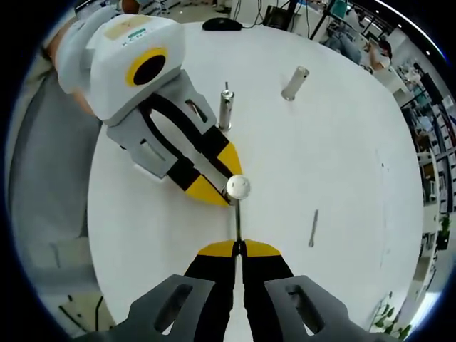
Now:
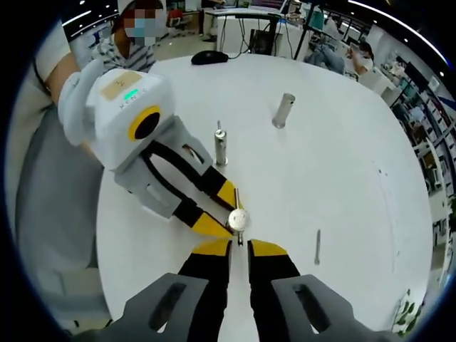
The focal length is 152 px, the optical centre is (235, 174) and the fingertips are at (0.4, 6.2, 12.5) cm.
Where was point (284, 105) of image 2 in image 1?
[296, 77]
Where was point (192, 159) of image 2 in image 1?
[195, 117]
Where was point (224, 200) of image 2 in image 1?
[224, 164]
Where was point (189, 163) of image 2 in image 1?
[191, 120]
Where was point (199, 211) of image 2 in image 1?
[195, 173]
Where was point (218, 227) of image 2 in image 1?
[214, 193]
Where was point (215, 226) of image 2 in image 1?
[211, 192]
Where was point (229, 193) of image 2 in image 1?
[229, 157]
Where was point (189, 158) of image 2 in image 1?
[191, 115]
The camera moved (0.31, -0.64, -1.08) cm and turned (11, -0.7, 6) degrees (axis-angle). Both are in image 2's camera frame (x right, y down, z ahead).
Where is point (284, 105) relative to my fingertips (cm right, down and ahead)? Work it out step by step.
Match in image 1: (296, 77)
Lens distortion: too large to triangulate
Depth by eye ≈ 20.9 cm
Right of the camera ≈ 7.6 cm
Down from the camera ≈ -10.7 cm
Offset = (right, down, depth) − fingertips = (7.6, -10.7, 20.9) − (0.4, 6.2, 12.5) = (7.2, -16.9, 8.4) cm
Between the fingers? no
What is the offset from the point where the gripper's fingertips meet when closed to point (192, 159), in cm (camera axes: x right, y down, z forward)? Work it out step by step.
Match in image 1: (195, 117)
Lens distortion: small
With the camera's turn undone = (195, 117) rotated by (-11, 0.7, -6) degrees = (195, 153)
Parallax in y = 153 − 159 = -6 px, too small to triangulate
Depth by eye ≈ 13.8 cm
Right of the camera = (x − centre x) × depth / focal length = (192 − 235) × 13.8 / 152 = -3.9 cm
Down from the camera = (y − centre y) × depth / focal length = (159 − 174) × 13.8 / 152 = -1.4 cm
Offset = (right, down, depth) − fingertips = (-3.9, -1.4, 13.8) − (0.4, 6.2, 12.5) = (-4.3, -7.6, 1.3) cm
Between the fingers? no
